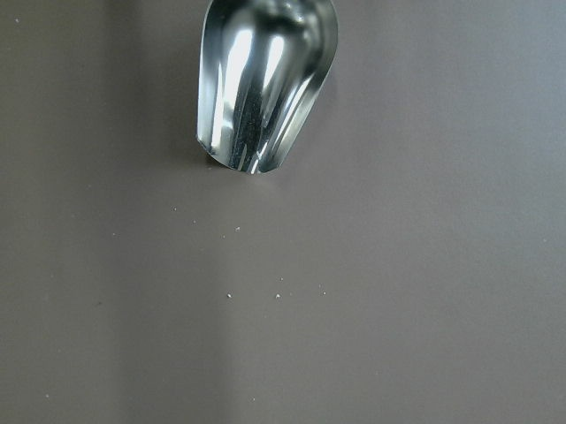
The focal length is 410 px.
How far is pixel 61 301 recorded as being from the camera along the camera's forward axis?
13.21 inches

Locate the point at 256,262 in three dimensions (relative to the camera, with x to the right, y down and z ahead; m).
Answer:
(-0.023, 0.043, 0.335)

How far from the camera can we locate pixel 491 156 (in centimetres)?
33.4

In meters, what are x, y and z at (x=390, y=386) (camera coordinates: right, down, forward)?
(0.088, 0.145, 0.338)

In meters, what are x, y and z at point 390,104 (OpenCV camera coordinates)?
(0.087, -0.086, 0.333)

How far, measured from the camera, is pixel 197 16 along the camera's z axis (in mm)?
332

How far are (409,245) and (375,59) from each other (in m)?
0.15

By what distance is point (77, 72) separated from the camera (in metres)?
0.33

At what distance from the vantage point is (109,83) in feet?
1.09

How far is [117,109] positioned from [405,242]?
10.21 inches

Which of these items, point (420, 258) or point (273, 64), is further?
point (420, 258)

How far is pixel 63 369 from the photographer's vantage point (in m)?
0.34

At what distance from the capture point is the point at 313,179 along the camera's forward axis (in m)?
0.33

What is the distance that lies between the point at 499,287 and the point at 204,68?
291mm

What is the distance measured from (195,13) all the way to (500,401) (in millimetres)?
407

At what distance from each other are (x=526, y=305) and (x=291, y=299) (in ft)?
0.64

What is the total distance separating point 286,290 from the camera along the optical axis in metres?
0.34

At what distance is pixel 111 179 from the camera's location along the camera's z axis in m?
0.33

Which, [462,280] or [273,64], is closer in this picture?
[273,64]

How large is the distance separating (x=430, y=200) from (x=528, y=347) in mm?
147
